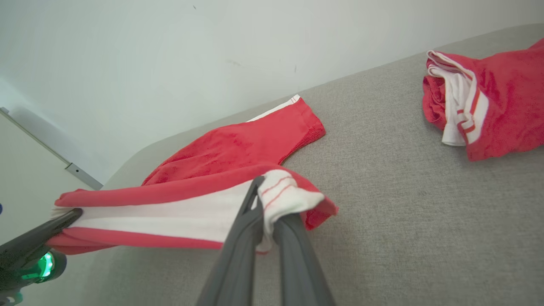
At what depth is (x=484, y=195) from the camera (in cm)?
16.0

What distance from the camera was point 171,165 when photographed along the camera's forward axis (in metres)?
0.344

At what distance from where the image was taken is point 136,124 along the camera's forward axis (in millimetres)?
862

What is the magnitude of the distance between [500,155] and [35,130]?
1.482 metres

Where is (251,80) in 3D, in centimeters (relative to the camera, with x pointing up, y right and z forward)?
(21.7, -6.1, 63.7)

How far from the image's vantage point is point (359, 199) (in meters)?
0.199

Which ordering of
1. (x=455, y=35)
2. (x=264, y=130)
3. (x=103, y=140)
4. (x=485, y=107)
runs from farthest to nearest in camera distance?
(x=103, y=140) → (x=455, y=35) → (x=264, y=130) → (x=485, y=107)

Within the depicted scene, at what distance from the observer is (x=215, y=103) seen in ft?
2.363

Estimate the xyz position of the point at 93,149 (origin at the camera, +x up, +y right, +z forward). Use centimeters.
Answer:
(1.5, -86.3, 100.0)

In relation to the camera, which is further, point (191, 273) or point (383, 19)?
point (383, 19)

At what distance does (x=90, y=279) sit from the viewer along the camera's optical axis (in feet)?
1.045

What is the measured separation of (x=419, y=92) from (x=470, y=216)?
0.564ft

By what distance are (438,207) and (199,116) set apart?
746 millimetres

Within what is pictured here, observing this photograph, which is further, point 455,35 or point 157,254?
point 455,35

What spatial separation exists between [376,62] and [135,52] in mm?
711

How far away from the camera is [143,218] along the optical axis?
17.8 cm

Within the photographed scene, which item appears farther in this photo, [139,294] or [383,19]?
[383,19]

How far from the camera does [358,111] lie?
291 millimetres

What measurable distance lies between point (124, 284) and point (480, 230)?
1.289 feet

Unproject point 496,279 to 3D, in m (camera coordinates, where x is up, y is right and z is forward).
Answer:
(-0.083, 0.148, 0.129)

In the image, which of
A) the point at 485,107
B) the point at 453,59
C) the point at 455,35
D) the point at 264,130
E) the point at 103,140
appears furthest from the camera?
the point at 103,140

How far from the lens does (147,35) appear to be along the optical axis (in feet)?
1.993

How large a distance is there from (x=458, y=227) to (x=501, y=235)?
0.084ft
